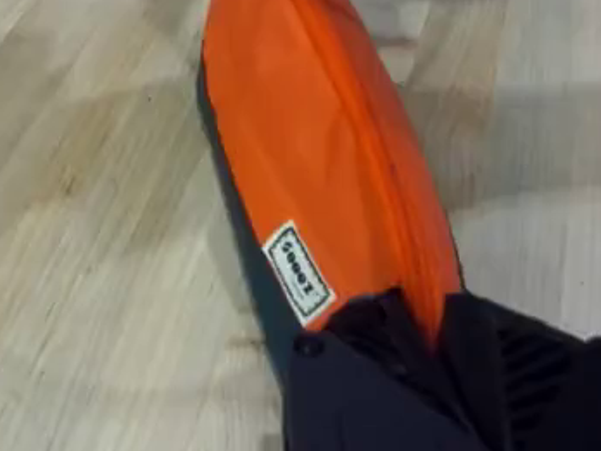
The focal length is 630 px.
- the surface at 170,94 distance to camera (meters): 0.34
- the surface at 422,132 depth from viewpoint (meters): 0.34
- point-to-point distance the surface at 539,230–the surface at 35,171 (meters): 0.25
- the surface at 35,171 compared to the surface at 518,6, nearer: surface at 35,171
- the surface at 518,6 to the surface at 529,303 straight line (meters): 0.20
